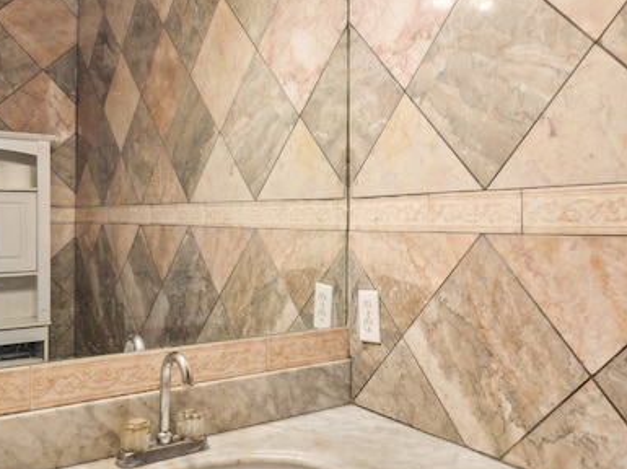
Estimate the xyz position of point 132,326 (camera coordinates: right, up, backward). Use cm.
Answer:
(-37, -19, -121)

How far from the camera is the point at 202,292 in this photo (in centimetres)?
133

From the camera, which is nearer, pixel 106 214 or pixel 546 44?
pixel 546 44

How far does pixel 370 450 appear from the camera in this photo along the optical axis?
3.81 feet

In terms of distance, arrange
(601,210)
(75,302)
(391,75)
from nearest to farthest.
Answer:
(601,210) < (75,302) < (391,75)

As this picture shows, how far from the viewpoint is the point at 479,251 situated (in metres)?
1.13

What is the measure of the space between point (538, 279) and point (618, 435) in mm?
278

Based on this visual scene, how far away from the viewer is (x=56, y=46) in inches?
44.5

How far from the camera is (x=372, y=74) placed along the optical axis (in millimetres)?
1403

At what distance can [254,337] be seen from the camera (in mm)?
1356

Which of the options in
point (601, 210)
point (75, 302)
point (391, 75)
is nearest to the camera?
point (601, 210)

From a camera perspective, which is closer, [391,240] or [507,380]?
[507,380]

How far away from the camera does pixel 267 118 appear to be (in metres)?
1.45

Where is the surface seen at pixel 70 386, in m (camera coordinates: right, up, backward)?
(-0.45, -0.28, -1.11)

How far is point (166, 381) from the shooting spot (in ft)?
3.80

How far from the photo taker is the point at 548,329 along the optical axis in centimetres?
101

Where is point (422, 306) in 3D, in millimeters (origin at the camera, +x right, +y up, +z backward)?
(241, -158, -1268)

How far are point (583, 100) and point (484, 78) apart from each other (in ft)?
0.73

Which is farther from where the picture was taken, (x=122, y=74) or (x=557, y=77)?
(x=122, y=74)

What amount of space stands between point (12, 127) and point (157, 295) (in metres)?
0.43

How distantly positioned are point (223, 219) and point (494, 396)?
2.34ft

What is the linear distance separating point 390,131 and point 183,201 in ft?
1.64

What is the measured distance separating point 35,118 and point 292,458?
2.66 ft
